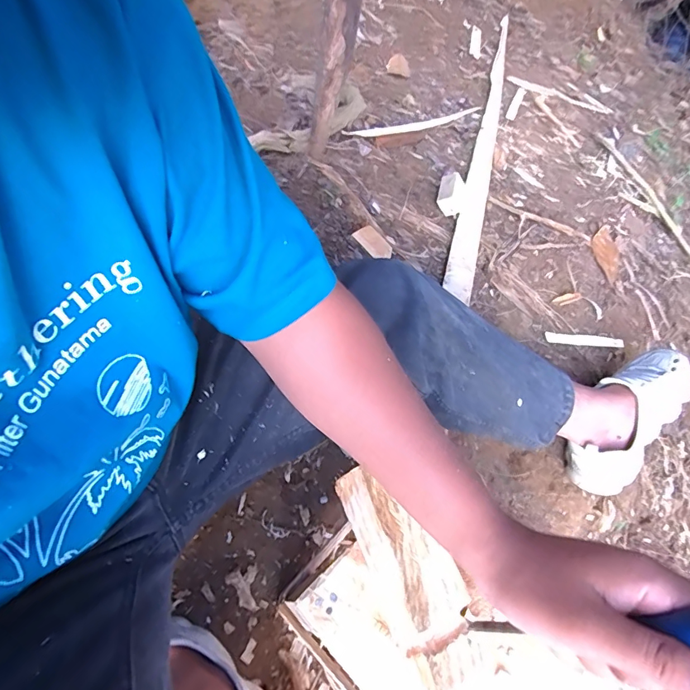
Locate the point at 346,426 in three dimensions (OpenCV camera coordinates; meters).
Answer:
(0.001, 0.057, 0.303)

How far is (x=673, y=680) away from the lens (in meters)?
0.206

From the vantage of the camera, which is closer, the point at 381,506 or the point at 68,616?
the point at 68,616

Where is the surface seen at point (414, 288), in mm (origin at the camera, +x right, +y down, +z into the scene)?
(83, -67, 519)

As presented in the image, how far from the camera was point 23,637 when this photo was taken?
238 mm

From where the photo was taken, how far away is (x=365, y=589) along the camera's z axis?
0.370 metres

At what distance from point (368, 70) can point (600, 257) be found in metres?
0.797

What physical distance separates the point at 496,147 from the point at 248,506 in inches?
40.04

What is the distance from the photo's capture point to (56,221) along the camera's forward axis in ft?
0.662

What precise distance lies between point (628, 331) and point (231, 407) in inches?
32.41

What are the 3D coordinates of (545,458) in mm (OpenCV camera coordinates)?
(325, 184, 707)

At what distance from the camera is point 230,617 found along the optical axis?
52.0cm

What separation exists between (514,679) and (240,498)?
0.369 meters

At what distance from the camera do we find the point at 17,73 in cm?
17.1

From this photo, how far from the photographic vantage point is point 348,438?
12.01 inches

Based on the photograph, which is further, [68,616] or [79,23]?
[68,616]

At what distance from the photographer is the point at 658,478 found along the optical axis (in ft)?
2.541

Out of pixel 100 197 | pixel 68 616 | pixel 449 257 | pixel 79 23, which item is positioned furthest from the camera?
pixel 449 257

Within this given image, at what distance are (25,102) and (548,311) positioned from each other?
837 millimetres

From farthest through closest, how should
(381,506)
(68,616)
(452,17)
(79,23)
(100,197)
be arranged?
(452,17)
(381,506)
(68,616)
(100,197)
(79,23)

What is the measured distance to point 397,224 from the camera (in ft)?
2.936
